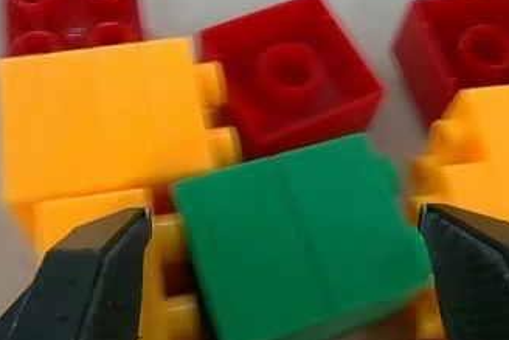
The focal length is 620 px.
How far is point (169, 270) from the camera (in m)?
0.11
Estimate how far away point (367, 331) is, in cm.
12.4
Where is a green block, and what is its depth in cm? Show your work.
Pixel: (303, 241)
Opposite edges: (199, 280), (402, 212)
Apparent span = √((402 − 199)² + (280 − 212)²) = 214 px
Actual span ≈ 3.9 cm
Distance from the camera = focal length × actual span / apparent span = 620 × 3.9 / 214 = 11.3 cm
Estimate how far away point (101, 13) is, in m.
0.14
